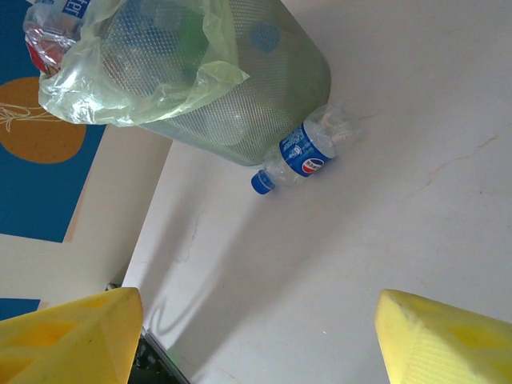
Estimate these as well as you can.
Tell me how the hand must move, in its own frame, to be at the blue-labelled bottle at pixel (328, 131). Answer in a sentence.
In the gripper's own frame, the offset from the fingertips to the blue-labelled bottle at pixel (328, 131) is 77 millimetres to the right, 24 millimetres down and 271 millimetres forward.
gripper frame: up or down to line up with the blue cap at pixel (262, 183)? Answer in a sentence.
In the gripper's own frame, the vertical direction toward the blue cap at pixel (262, 183) is down.
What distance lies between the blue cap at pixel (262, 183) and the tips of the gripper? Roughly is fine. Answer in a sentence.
From the fingertips, the distance to the blue cap at pixel (262, 183) comes to 328 millimetres.
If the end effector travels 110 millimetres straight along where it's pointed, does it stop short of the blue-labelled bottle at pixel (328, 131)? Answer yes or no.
yes
